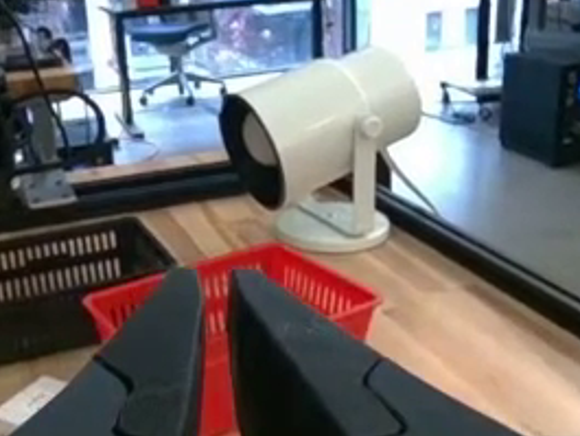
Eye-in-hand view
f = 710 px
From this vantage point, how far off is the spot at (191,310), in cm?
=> 8.8 centimetres
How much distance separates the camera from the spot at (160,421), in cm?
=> 6.2 centimetres
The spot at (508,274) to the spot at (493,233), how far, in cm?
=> 221.3 centimetres
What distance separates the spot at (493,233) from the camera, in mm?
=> 2715 millimetres
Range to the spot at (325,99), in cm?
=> 60.2 centimetres
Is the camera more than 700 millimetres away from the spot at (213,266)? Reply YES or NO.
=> NO
